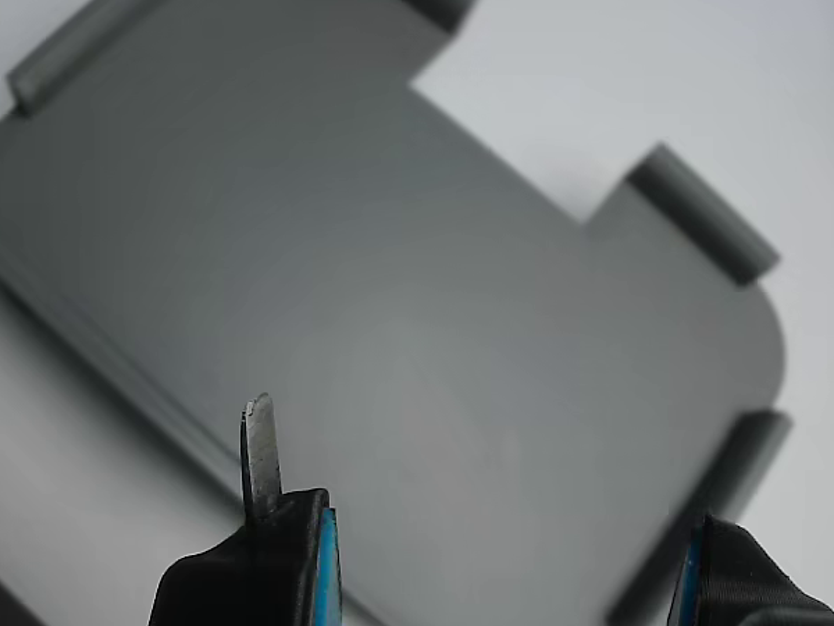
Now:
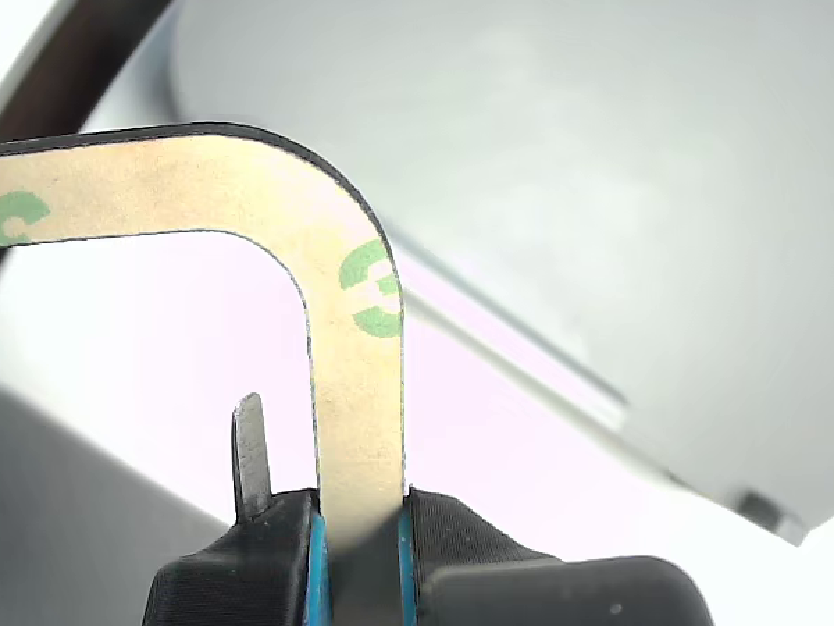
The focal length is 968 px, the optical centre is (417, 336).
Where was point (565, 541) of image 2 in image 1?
out of view
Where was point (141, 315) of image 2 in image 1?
out of view
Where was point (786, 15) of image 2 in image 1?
[509, 187]
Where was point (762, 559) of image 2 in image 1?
out of view
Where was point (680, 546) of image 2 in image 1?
out of view
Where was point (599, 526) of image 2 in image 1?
out of view
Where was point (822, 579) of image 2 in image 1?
out of view
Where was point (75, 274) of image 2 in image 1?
out of view
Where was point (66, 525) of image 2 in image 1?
out of view
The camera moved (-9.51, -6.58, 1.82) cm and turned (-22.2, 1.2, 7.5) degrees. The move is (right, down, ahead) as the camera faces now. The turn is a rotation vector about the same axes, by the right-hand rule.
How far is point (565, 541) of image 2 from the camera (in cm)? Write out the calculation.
Match in image 1: out of view, so can't triangulate
Estimated depth ≈ 29.9 cm
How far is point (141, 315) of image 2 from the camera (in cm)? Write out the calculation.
Match in image 1: out of view, so can't triangulate
Estimated depth ≈ 25.3 cm
